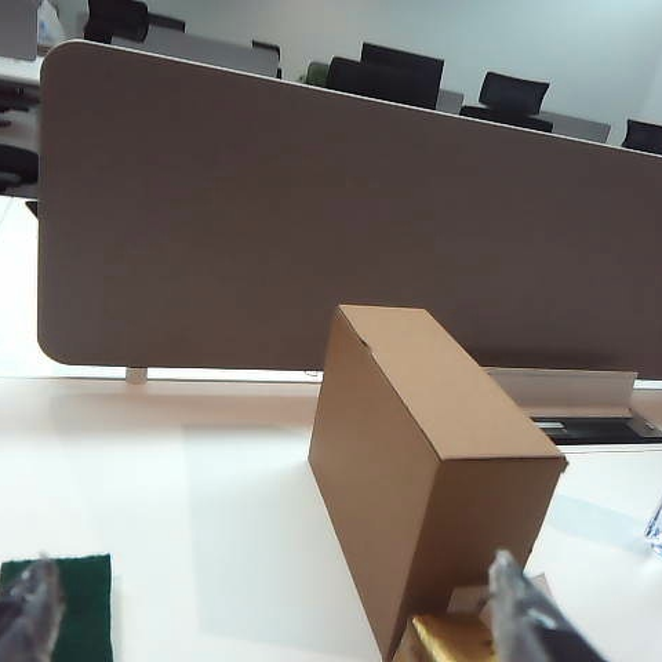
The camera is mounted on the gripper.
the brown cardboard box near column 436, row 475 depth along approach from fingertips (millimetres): 225
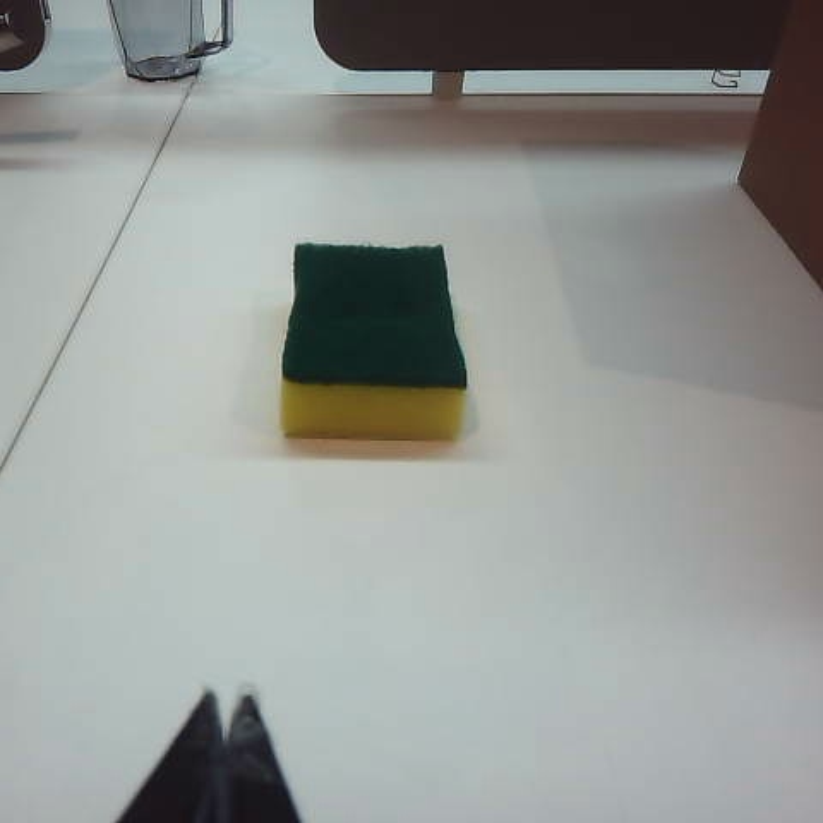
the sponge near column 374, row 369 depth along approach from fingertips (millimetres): 201
